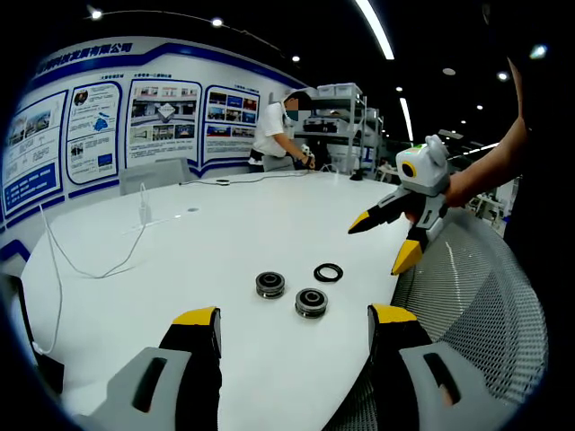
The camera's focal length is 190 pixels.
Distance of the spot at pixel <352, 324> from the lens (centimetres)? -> 20.9 centimetres.
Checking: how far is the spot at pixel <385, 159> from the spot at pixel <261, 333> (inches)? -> 238.4 inches.
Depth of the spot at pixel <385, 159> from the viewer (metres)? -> 5.119 metres.
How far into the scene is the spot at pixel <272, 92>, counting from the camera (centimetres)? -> 267.4 centimetres.
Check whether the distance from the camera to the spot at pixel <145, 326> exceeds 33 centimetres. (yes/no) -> No.
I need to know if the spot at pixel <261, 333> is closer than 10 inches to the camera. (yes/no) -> Yes.
